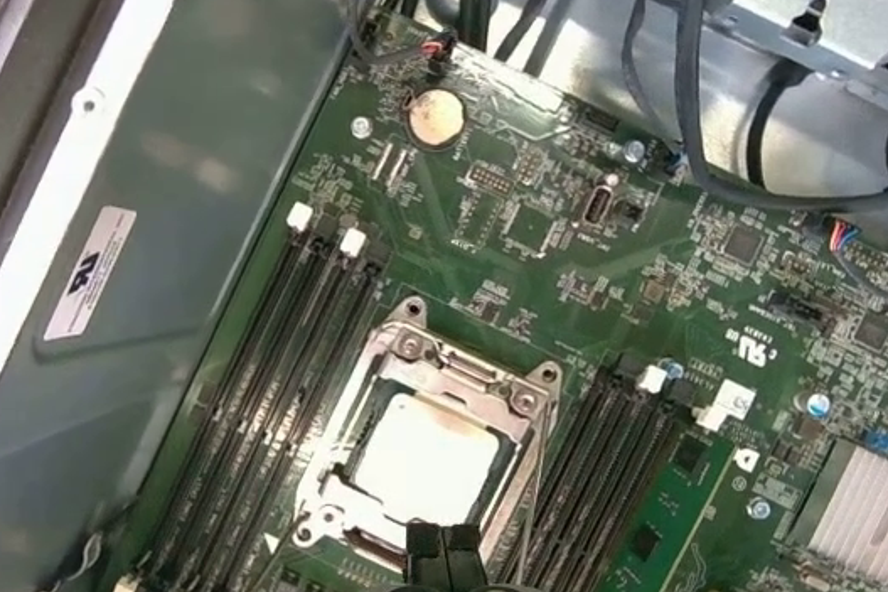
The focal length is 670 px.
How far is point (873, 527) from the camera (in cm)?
23.7
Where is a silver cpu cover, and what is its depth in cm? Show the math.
Pixel: (430, 439)
Endpoints: (378, 559), (471, 355)
Span in pixels = sqrt((471 - 378)**2 + (559 - 355)**2) = 224 px
True span ~ 8.2 cm
Depth = focal length * true span / span in pixels = 670 * 8.2 / 224 = 24.5 cm
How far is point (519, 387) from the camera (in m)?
0.24
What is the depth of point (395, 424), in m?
0.24
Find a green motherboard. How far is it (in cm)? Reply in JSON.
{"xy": [550, 236], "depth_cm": 24.7}
